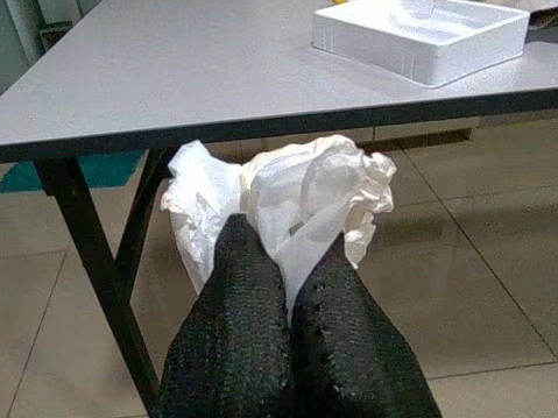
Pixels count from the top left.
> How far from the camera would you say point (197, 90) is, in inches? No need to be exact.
approx. 16 in
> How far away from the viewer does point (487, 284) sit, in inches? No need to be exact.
approx. 45 in
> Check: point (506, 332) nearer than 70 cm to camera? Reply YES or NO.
NO
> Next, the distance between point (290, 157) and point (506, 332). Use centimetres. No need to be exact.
approx. 109 cm
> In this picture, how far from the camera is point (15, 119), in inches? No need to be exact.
approx. 16 in
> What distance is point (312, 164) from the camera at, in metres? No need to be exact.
approx. 0.09 m
